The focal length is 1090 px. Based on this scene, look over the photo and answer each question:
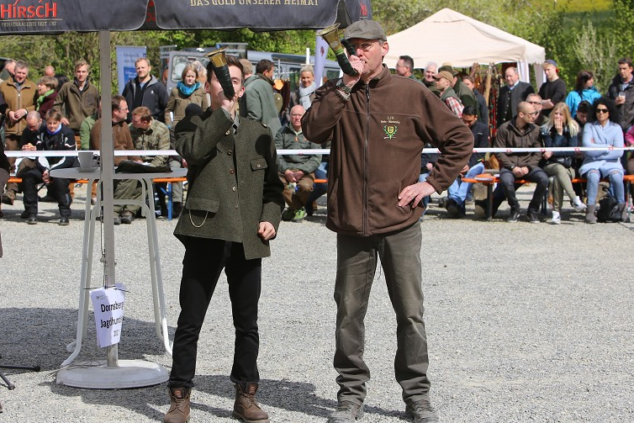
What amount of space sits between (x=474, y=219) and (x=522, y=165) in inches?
37.5

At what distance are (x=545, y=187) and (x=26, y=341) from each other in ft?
27.3

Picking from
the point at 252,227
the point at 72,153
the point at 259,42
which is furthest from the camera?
the point at 259,42

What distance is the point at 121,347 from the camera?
742 cm

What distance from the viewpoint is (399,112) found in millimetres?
5635

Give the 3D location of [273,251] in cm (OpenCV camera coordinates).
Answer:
(-47, 43, 1173)

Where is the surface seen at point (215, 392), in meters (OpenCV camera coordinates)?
(-0.59, 1.05, 6.30)

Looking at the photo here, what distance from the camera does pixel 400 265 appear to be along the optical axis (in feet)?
18.5

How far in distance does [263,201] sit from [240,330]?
0.68 meters

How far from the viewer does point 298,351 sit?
724 centimetres

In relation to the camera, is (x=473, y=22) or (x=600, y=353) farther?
(x=473, y=22)

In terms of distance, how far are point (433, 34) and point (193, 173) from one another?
15853 millimetres

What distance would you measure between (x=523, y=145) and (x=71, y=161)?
6.19m

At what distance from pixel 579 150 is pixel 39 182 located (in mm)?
7153

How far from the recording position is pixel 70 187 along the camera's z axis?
14342mm

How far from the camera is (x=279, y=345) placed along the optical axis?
7.39m

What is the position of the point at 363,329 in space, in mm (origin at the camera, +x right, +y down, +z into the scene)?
(246, 622, 5788)

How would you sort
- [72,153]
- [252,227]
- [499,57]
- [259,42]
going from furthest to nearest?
[259,42]
[499,57]
[72,153]
[252,227]

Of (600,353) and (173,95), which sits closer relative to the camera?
(600,353)

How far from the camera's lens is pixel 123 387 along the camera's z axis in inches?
252

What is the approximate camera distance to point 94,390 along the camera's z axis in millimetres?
6371

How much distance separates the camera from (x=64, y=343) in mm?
7547

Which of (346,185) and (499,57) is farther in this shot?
(499,57)
